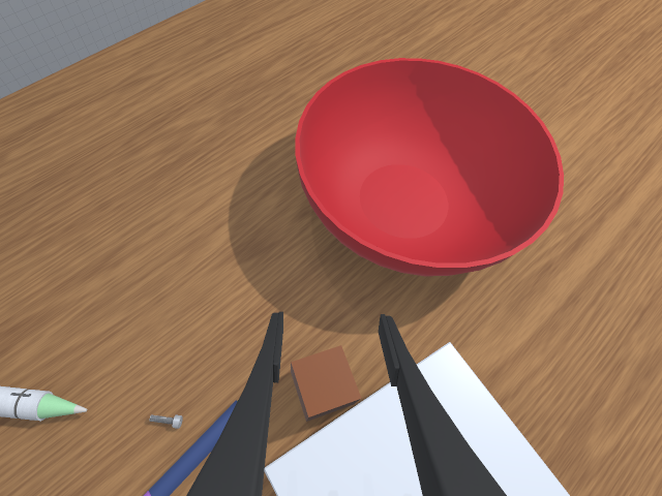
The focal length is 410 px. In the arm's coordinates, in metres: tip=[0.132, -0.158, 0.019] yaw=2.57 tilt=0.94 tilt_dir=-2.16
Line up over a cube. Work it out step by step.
Cube: at (324, 382)
Spot straight below the gripper: (312, 378)
Offset right in the picture ≈ 0.007 m
Offset up in the picture ≈ -0.003 m
Picture right, in the arm's axes = (cos(yaw), sin(yaw)) = (cos(2.57), sin(2.57)) = (-0.841, 0.541)
Picture up, in the arm's axes = (-sin(yaw), cos(yaw)) = (-0.541, -0.841)
Move = offset right · picture right + offset up · picture up = 0.007 · (-0.841, 0.541) + (-0.003) · (-0.541, -0.841) = (-0.004, 0.006) m
Goal = tip + move = (0.132, -0.158) + (-0.004, 0.006) = (0.128, -0.152) m
Length of the move = √((-0.004)² + 0.006²) = 0.007 m
Lined up to begin with (within 0.02 m)? 0.007 < 0.02, so yes
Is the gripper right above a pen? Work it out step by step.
Pen: at (190, 458)
Spot straight below the gripper: (312, 378)
Offset right in the picture ≈ -0.071 m
Offset up in the picture ≈ -0.045 m
Picture right, in the arm's axes = (cos(yaw), sin(yaw)) = (cos(2.57), sin(2.57)) = (-0.841, 0.541)
Picture up, in the arm's axes = (-sin(yaw), cos(yaw)) = (-0.541, -0.841)
Move = offset right · picture right + offset up · picture up = -0.071 · (-0.841, 0.541) + (-0.045) · (-0.541, -0.841) = (0.084, -0.001) m
Goal = tip + move = (0.132, -0.158) + (0.084, -0.001) = (0.216, -0.159) m
Length of the move = √(0.084² + (-0.001)²) = 0.084 m
Lined up (within 0.02 m)? 0.084 ≥ 0.02, so no
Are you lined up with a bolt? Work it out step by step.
Bolt: at (171, 421)
Spot straight below the gripper: (312, 378)
Offset right in the picture ≈ -0.087 m
Offset up in the picture ≈ -0.025 m
Picture right, in the arm's axes = (cos(yaw), sin(yaw)) = (cos(2.57), sin(2.57)) = (-0.841, 0.541)
Picture up, in the arm's axes = (-sin(yaw), cos(yaw)) = (-0.541, -0.841)
Move = offset right · picture right + offset up · picture up = -0.087 · (-0.841, 0.541) + (-0.025) · (-0.541, -0.841) = (0.087, -0.026) m
Goal = tip + move = (0.132, -0.158) + (0.087, -0.026) = (0.219, -0.184) m
Length of the move = √(0.087² + (-0.026)²) = 0.091 m
Lined up (within 0.02 m)? 0.091 ≥ 0.02, so no
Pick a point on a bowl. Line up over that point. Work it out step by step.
Bowl: at (427, 166)
Spot straight below the gripper: (312, 378)
Offset right in the picture ≈ 0.098 m
Offset up in the picture ≈ 0.184 m
Picture right, in the arm's axes = (cos(yaw), sin(yaw)) = (cos(2.57), sin(2.57)) = (-0.841, 0.541)
Picture up, in the arm's axes = (-sin(yaw), cos(yaw)) = (-0.541, -0.841)
Move = offset right · picture right + offset up · picture up = 0.098 · (-0.841, 0.541) + 0.184 · (-0.541, -0.841) = (-0.182, -0.102) m
Goal = tip + move = (0.132, -0.158) + (-0.182, -0.102) = (-0.050, -0.260) m
Length of the move = √((-0.182)² + (-0.102)²) = 0.209 m
Lined up to begin with (within 0.02 m)? 0.209 ≥ 0.02, so no
